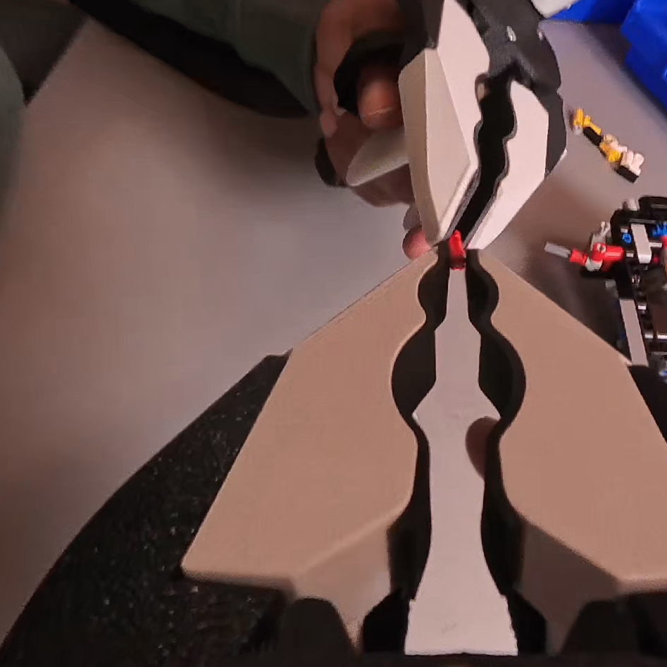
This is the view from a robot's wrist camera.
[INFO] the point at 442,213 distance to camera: 155 mm
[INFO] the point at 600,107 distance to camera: 424 mm
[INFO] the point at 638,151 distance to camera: 401 mm
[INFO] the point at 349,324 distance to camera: 106 mm
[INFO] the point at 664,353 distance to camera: 238 mm
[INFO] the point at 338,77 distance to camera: 208 mm
